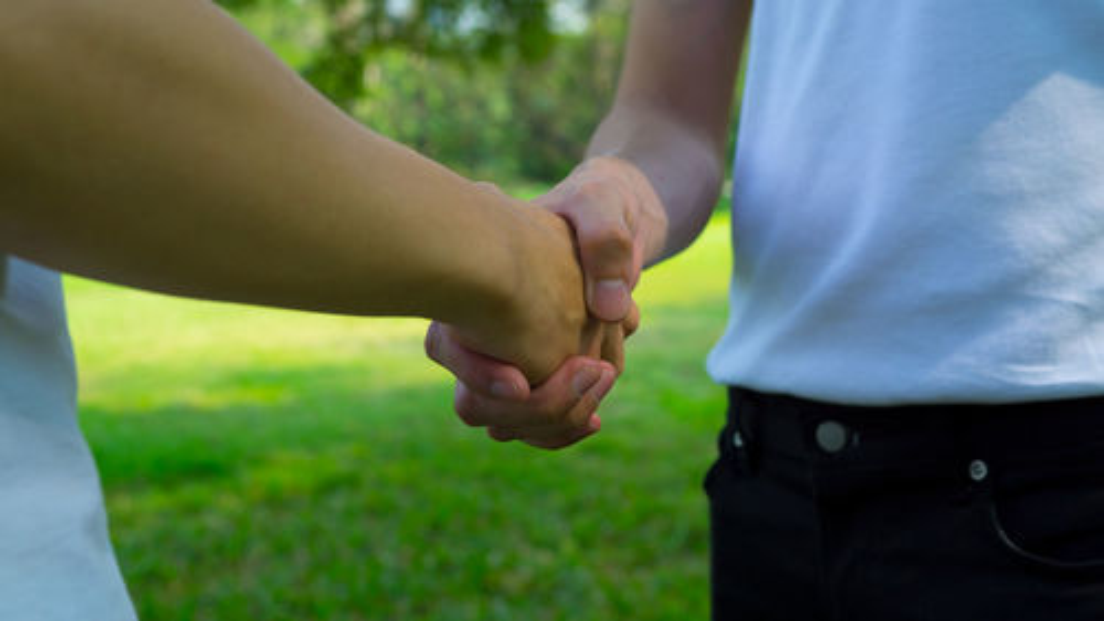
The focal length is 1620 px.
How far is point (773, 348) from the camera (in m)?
0.919
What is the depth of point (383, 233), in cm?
69.6
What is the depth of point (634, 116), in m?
1.025
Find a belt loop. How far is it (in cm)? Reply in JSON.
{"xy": [742, 429], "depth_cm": 95.8}
